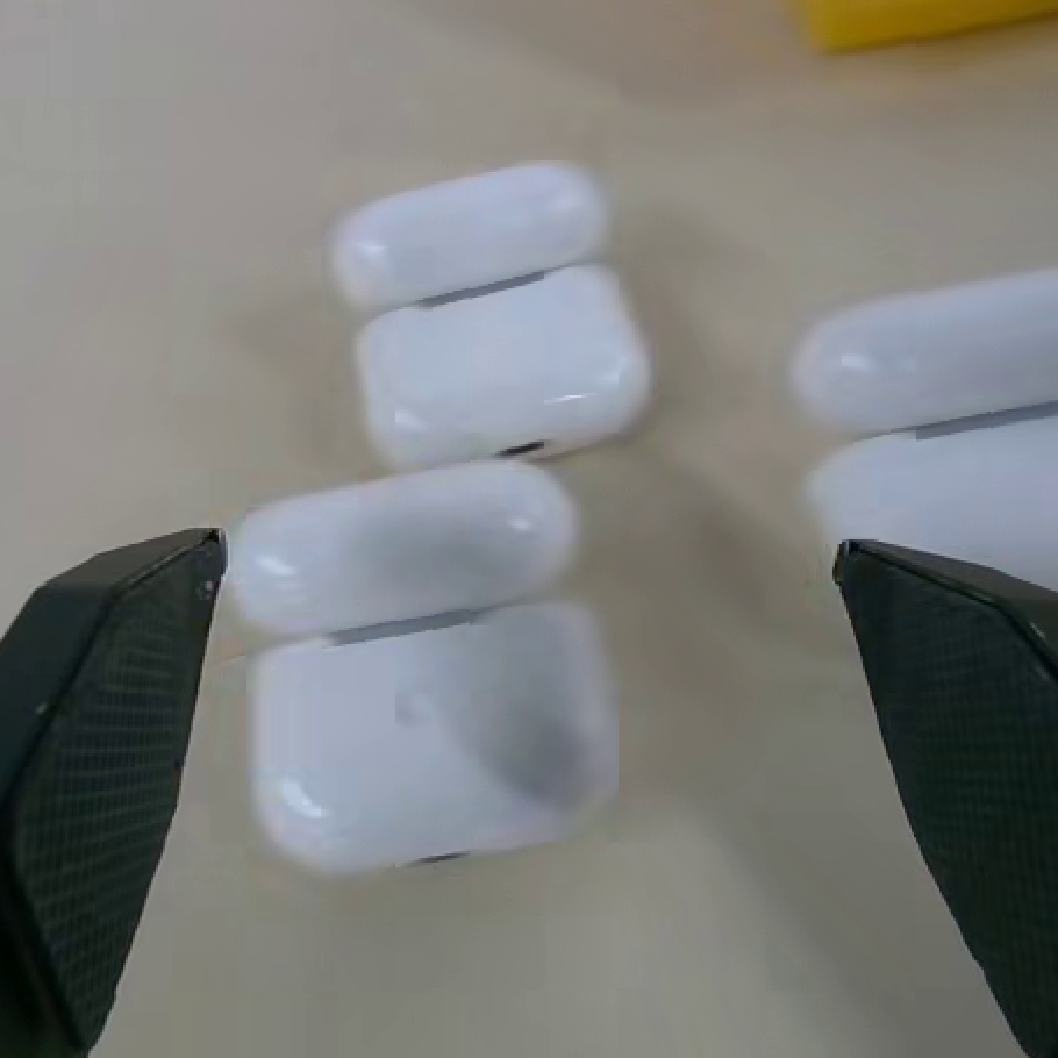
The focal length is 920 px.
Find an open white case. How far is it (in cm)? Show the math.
Location: (422, 691)
Edge pixels: (394, 479), (450, 854)
Apparent size = √((450 - 394)² + (854 - 479)²) = 379 px
Physical size ≈ 5.4 cm
Distance = focal length · physical size / apparent size = 920 · 5.4 / 379 = 13.1 cm
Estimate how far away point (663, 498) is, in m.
0.146
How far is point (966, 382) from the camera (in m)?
0.130
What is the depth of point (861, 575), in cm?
9.6
